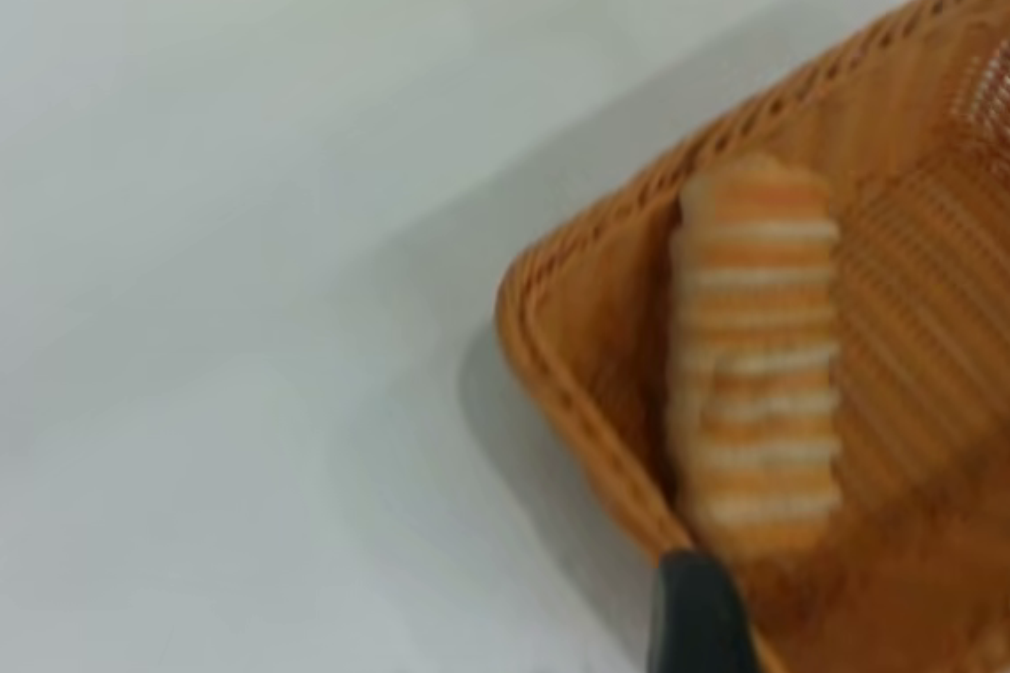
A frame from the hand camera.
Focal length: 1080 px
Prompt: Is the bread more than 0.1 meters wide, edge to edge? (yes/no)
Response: No

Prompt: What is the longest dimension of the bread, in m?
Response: Based on the photo, the length of the bread is estimated at 0.147 meters.

